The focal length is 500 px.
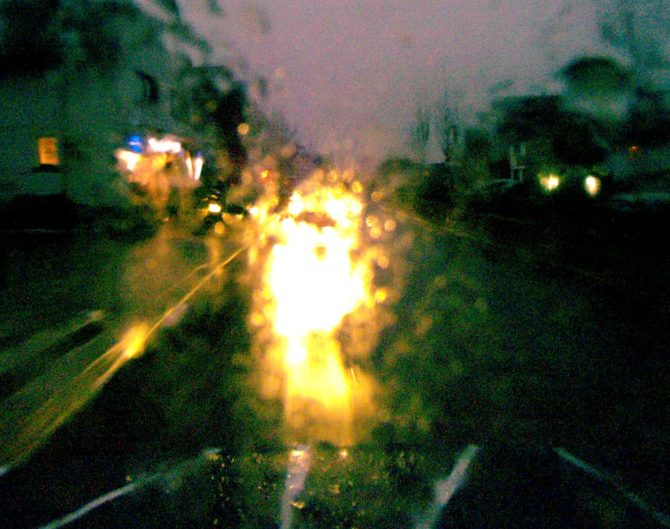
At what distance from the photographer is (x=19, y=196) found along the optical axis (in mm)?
18349

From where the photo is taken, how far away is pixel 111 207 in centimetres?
1683

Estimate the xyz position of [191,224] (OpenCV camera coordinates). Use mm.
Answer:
(-6167, -1737, 21000)

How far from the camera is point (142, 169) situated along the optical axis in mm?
20003

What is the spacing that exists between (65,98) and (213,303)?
13.4m

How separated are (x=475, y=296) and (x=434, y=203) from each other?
16.0 meters

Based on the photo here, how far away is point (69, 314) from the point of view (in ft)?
22.1

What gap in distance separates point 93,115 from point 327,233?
30.2 feet

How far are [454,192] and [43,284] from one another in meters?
16.4

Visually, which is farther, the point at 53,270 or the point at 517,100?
the point at 517,100

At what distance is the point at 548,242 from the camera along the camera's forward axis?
1155cm

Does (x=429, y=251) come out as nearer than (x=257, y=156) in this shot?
Yes

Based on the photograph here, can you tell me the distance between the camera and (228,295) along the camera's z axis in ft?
26.7

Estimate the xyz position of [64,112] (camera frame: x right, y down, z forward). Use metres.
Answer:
(-9.61, -5.35, 16.66)

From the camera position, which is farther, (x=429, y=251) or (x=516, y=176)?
(x=516, y=176)

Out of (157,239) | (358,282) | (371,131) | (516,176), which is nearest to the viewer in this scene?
(358,282)

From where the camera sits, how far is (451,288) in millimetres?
9051

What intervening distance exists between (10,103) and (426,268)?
16193mm

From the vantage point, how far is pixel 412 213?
27.3 meters

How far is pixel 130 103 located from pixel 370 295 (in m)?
13.0

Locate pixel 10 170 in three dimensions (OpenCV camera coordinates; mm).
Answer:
(-12580, -3610, 18310)

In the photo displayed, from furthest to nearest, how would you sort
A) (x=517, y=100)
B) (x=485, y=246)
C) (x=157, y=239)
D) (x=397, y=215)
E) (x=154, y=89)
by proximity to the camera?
1. (x=517, y=100)
2. (x=397, y=215)
3. (x=154, y=89)
4. (x=157, y=239)
5. (x=485, y=246)

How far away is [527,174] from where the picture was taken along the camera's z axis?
54148 millimetres
